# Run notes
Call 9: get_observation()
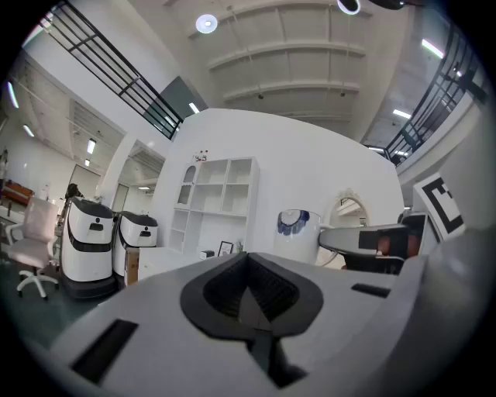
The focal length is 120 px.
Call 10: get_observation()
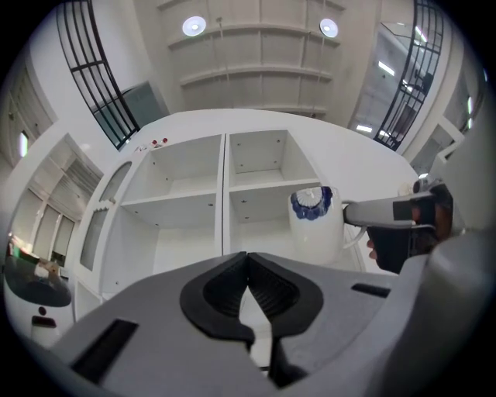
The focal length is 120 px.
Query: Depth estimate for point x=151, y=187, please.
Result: 0.48 m.
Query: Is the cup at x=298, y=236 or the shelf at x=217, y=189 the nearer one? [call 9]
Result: The cup.
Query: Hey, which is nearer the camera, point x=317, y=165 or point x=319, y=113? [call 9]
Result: Point x=317, y=165.
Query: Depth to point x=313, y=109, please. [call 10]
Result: 3.91 m.
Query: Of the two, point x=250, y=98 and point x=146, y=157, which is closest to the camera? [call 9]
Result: Point x=146, y=157.
